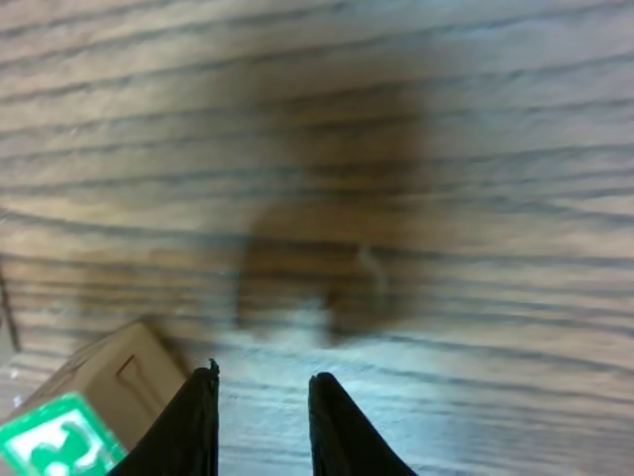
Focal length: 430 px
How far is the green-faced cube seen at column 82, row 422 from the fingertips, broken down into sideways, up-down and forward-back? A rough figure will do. left: 4 cm, down: 0 cm and back: 1 cm
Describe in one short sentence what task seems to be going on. A gripper seems to be moving near a small block on a wood-grain surface, perhaps to pick it up.
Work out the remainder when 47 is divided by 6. The remainder is 5, since 6 times 7 is 42.
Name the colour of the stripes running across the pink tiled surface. Dark stripes, but the surface is brown wood-grain.
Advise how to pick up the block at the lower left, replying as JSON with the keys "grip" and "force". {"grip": "close the jaws on two opposite side faces", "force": "gentle but firm"}
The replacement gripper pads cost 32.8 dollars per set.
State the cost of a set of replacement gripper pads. A set of replacement gripper pads costs 32.8 dollars.
